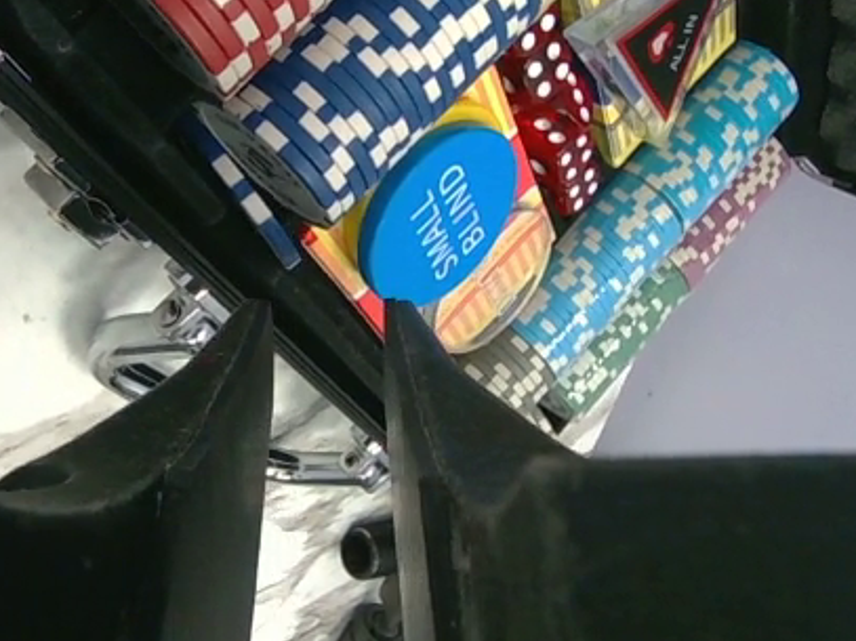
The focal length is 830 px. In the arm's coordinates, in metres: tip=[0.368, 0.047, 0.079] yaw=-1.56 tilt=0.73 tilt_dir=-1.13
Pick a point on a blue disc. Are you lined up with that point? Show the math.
Blue disc: pixel (438, 211)
Going straight down, the gripper lands at: (260, 261)
Error right in the picture ≈ 0.051 m
Error up in the picture ≈ -0.012 m, ignoring height (the point only appears above the landing spot because of the viewpoint)
Picture right, in the arm's axes = (cos(yaw), sin(yaw)) = (cos(-1.56), sin(-1.56)) = (0.011, -1.000)
Picture up, in the arm's axes = (-sin(yaw), cos(yaw)) = (1.000, 0.011)
Move = error right × picture right + error up × picture up = 0.051 × (0.011, -1.000) + (-0.012) × (1.000, 0.011) = (-0.011, -0.051) m
New position = tip + move = (0.368, 0.047) + (-0.011, -0.051) = (0.357, -0.004) m
Length of the move = √((-0.011)² + (-0.051)²) = 0.052 m
Lined up (within 0.02 m)? 0.052 ≥ 0.02, so no
